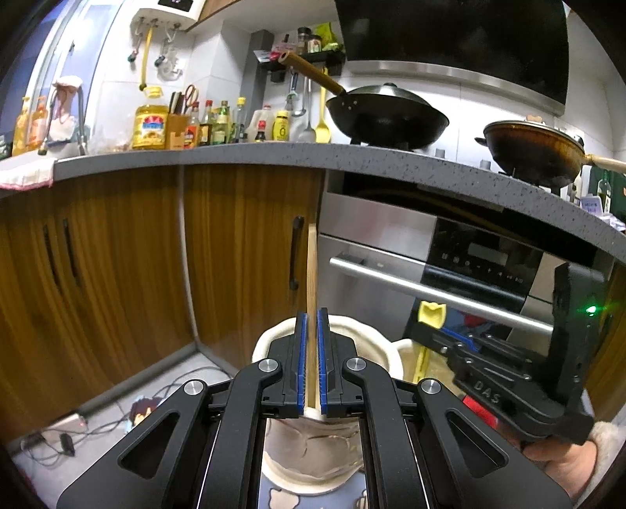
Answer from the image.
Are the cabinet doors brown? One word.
Yes

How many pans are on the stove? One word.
Two

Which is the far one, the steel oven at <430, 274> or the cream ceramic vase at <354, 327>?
the steel oven

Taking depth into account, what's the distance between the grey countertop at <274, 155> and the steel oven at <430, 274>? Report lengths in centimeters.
34.2 centimetres

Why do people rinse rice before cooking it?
Rinsing washes off loose starch so the rice turns out less sticky.

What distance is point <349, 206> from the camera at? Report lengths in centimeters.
39.7 centimetres

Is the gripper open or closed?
Nearly closed, on a thin stick

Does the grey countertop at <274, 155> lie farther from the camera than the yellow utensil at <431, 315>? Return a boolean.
true

